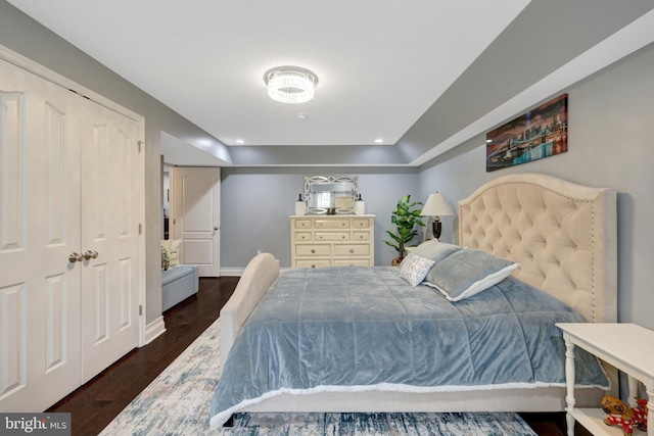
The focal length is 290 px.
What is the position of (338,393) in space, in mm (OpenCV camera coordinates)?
(68, 1014, 1653)

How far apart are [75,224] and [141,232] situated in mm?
671

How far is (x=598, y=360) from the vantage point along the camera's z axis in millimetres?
1585

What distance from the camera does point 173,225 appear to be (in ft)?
17.6

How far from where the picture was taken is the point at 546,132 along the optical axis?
2037 millimetres

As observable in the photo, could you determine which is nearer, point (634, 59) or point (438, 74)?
point (634, 59)

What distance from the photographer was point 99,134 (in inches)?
86.7

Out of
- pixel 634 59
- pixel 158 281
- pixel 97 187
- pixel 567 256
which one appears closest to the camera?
pixel 634 59

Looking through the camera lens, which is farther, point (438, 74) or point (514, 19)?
point (438, 74)

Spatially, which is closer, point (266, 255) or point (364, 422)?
point (364, 422)

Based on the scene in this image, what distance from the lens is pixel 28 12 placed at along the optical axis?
1620 mm

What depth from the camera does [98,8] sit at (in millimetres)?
1584

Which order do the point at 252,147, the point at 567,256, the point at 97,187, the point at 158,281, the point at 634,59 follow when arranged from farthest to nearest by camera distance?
the point at 252,147, the point at 158,281, the point at 97,187, the point at 567,256, the point at 634,59

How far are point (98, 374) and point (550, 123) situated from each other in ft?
12.5

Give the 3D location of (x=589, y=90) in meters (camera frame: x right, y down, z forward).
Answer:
(1.57, -0.76, 1.71)

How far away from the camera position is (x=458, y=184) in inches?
139

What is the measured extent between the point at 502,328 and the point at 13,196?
9.34ft

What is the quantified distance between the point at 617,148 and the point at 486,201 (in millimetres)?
1143

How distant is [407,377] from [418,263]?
3.46ft

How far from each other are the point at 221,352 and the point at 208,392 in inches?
20.0

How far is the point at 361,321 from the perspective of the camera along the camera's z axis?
1.67 metres

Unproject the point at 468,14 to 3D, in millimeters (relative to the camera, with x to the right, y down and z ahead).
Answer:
(797, -1145, 1613)

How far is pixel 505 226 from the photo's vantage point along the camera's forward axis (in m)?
2.39
